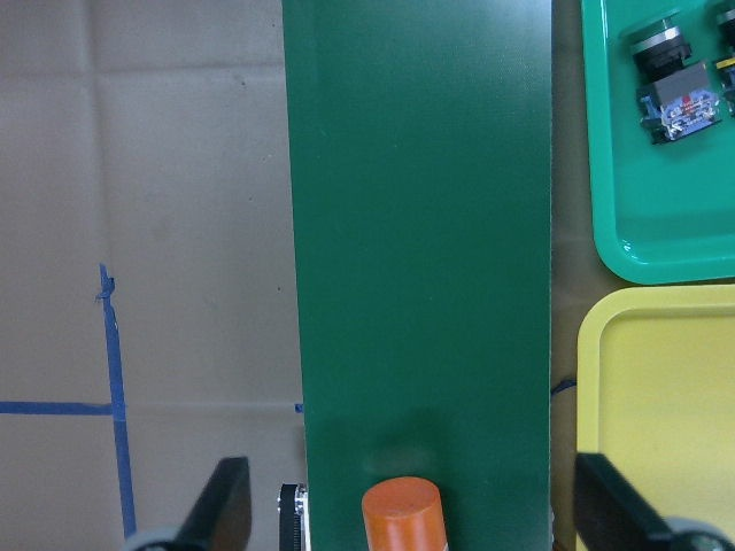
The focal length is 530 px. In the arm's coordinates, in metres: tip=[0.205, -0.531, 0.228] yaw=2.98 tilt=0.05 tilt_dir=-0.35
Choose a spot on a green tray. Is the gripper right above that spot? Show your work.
Green tray: at (662, 198)
Where the gripper would land: (404, 351)
Gap right in the image ≈ 0.179 m
Gap up in the image ≈ 0.092 m
Image right, in the arm's axes = (cos(yaw), sin(yaw)) = (cos(2.98), sin(2.98)) = (-0.987, 0.161)
Image up, in the arm's axes = (-sin(yaw), cos(yaw)) = (-0.161, -0.987)
Move = gap right × image right + gap up × image up = 0.179 × (-0.987, 0.161) + 0.092 × (-0.161, -0.987) = (-0.191, -0.062) m
Goal = tip + move = (0.205, -0.531) + (-0.191, -0.062) = (0.014, -0.593) m
Length of the move = √((-0.191)² + (-0.062)²) = 0.201 m
Lined up (within 0.02 m)? 0.201 ≥ 0.02, so no
